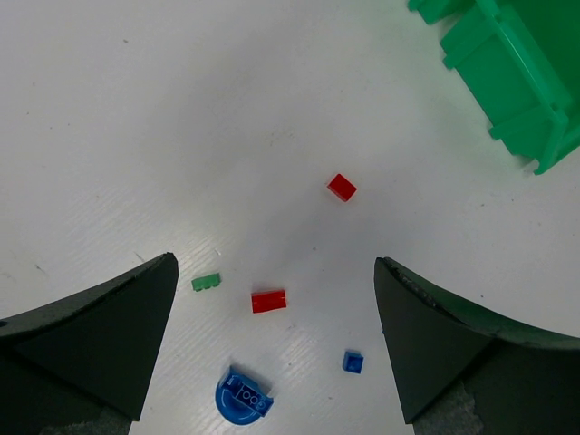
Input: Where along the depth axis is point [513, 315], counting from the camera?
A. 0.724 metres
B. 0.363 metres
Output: B
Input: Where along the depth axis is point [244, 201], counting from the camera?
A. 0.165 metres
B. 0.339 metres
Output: B
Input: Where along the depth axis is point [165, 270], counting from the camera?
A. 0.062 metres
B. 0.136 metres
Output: B
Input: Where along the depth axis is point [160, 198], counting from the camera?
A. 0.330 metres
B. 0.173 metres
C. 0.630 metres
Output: A
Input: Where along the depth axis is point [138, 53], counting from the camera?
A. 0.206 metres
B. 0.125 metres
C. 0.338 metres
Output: C
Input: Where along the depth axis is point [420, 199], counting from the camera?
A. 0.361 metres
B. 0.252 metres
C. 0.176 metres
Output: A
